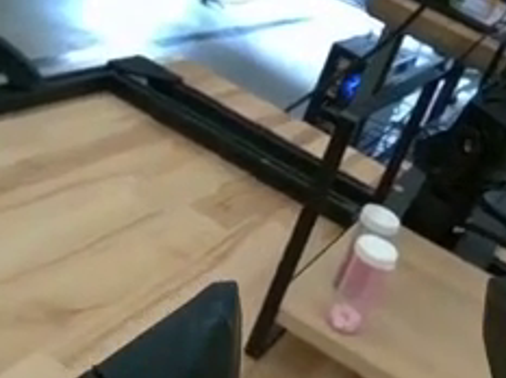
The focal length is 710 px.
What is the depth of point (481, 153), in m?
0.590
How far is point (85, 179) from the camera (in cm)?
57.9
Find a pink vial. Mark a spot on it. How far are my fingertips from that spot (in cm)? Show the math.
Where the fingertips would meet: at (363, 312), depth ≈ 11.0 cm
Pink vial: at (370, 266), depth ≈ 42.3 cm
Ahead = object depth - fingertip depth = 42.3 - 11.0 = 31.3 cm
Right of the fingertips ≈ 3.3 cm
Down from the fingertips ≈ 2.7 cm
Straight-line distance = sqrt(ahead^2 + right^2 + down^2) = sqrt(31.3^2 + 3.3^2 + 2.7^2) = 31.6 cm
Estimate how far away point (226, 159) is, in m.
0.702
